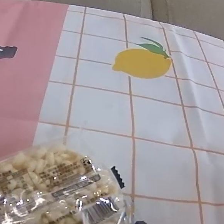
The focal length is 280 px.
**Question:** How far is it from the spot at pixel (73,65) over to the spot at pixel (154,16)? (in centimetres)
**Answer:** 22.2 centimetres.

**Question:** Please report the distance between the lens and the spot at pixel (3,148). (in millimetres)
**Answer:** 182 millimetres.

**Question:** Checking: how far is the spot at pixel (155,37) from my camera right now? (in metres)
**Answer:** 0.330 metres.

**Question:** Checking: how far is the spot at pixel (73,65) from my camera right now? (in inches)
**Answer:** 10.2 inches.

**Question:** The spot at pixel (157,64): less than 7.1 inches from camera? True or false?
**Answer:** False.

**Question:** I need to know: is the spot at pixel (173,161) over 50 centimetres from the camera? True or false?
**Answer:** False.

